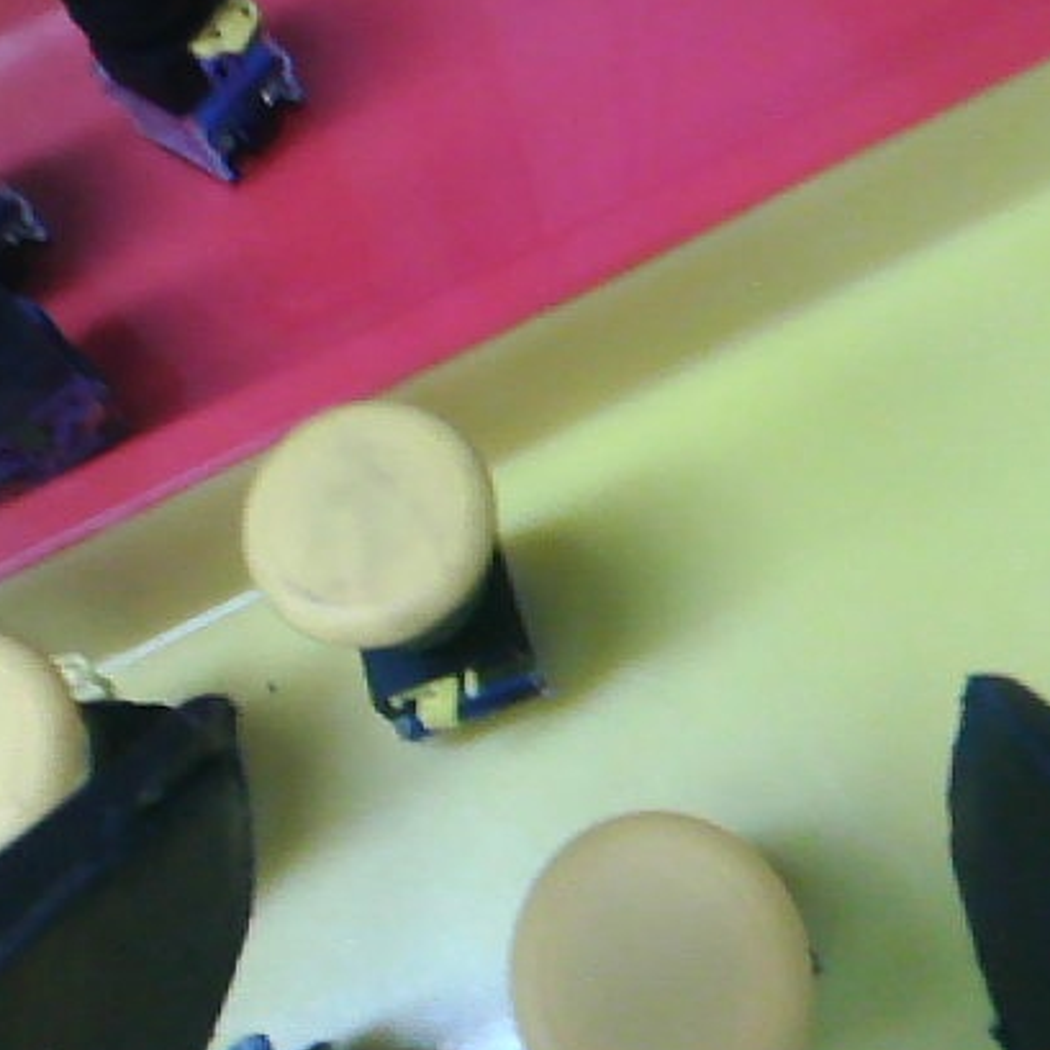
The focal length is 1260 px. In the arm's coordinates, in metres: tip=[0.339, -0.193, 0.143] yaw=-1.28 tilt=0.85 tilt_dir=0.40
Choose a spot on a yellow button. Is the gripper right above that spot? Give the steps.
Yellow button: at (663, 969)
Where the gripper would land: (677, 875)
Error right in the picture: about -0.002 m
Error up in the picture: about -0.011 m
Picture right, in the arm's axes = (cos(yaw), sin(yaw)) = (cos(-1.28), sin(-1.28)) = (0.287, -0.958)
Picture up, in the arm's axes = (-sin(yaw), cos(yaw)) = (0.958, 0.287)
Move = error right * picture right + error up * picture up = -0.002 * (0.287, -0.958) + (-0.011) * (0.958, 0.287) = (-0.011, -0.001) m
Target = tip + move = (0.339, -0.193) + (-0.011, -0.001) = (0.328, -0.194) m
Distance to move = sqrt((-0.011)^2 + (-0.001)^2) = 0.011 m
Lined up (within 0.02 m)? 0.011 < 0.02, so yes
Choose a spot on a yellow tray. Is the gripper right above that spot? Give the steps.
Yellow tray: at (1041, 396)
Where the gripper would land: (677, 875)
Error right in the picture: about 0.074 m
Error up in the picture: about 0.103 m
Picture right, in the arm's axes = (cos(yaw), sin(yaw)) = (cos(-1.28), sin(-1.28)) = (0.287, -0.958)
Picture up, in the arm's axes = (-sin(yaw), cos(yaw)) = (0.958, 0.287)
Move = error right * picture right + error up * picture up = 0.074 * (0.287, -0.958) + 0.103 * (0.958, 0.287) = (0.120, -0.041) m
Target = tip + move = (0.339, -0.193) + (0.120, -0.041) = (0.459, -0.234) m
Distance to move = sqrt(0.120^2 + (-0.041)^2) = 0.127 m
Lined up (within 0.02 m)? 0.127 >= 0.02, so no
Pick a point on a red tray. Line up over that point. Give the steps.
Red tray: at (573, 55)
Where the gripper would land: (677, 875)
Error right in the picture: about -0.022 m
Error up in the picture: about 0.206 m
Picture right, in the arm's axes = (cos(yaw), sin(yaw)) = (cos(-1.28), sin(-1.28)) = (0.287, -0.958)
Picture up, in the arm's axes = (-sin(yaw), cos(yaw)) = (0.958, 0.287)
Move = error right * picture right + error up * picture up = -0.022 * (0.287, -0.958) + 0.206 * (0.958, 0.287) = (0.191, 0.080) m
Target = tip + move = (0.339, -0.193) + (0.191, 0.080) = (0.530, -0.113) m
Distance to move = sqrt(0.191^2 + 0.080^2) = 0.207 m
Lined up to begin with (within 0.02 m)? 0.207 >= 0.02, so no
